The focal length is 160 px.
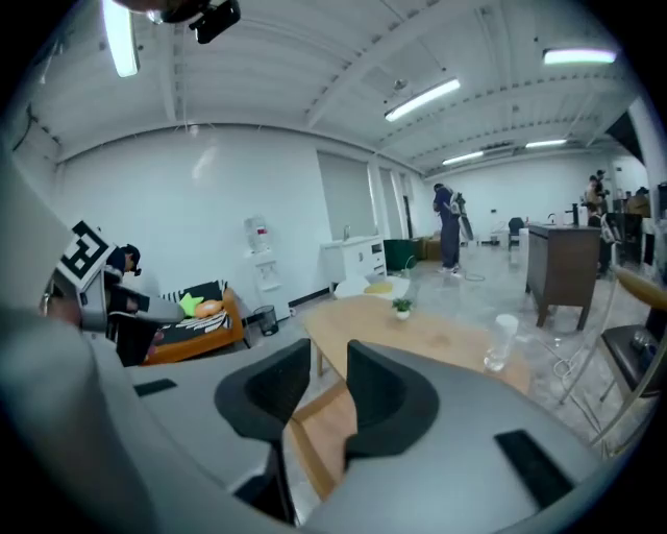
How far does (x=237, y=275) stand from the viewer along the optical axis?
174.6cm

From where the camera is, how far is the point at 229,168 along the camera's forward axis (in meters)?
1.606

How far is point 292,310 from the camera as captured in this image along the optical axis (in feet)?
6.851

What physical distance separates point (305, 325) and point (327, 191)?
2.474 m

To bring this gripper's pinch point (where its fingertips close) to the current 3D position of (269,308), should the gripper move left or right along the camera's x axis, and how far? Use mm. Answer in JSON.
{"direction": "left", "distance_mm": 663}

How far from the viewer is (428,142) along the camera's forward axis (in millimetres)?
2975

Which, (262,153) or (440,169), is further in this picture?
(440,169)

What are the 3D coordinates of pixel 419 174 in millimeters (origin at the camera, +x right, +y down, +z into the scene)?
(3015, -3090, 4587)

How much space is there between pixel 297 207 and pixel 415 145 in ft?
11.704

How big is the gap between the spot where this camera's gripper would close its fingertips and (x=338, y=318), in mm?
721

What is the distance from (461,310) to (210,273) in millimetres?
2742

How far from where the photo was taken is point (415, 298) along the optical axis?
5.791 ft

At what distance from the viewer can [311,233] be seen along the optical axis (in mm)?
2347

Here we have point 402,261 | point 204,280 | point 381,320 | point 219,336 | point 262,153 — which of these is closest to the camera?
point 381,320

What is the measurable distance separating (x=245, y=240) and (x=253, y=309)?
0.885 meters

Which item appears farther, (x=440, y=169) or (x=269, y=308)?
(x=440, y=169)

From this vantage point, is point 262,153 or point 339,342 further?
point 262,153

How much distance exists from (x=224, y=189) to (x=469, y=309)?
3038mm

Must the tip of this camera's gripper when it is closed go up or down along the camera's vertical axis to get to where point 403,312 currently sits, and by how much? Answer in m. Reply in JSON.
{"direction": "down", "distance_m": 0.159}

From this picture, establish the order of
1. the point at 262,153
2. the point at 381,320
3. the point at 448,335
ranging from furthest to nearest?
the point at 262,153 → the point at 381,320 → the point at 448,335

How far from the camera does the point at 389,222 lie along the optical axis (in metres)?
3.808

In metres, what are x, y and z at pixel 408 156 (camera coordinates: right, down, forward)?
(2.239, -3.166, 3.845)

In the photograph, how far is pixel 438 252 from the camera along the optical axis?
3338 millimetres

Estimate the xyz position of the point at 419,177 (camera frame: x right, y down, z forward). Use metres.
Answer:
(2.992, -2.959, 4.582)

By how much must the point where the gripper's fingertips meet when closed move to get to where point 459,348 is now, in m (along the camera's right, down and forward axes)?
(0.424, 0.226, 0.289)

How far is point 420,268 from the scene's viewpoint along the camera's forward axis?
2.964m

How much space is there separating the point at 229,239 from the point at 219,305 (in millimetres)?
808
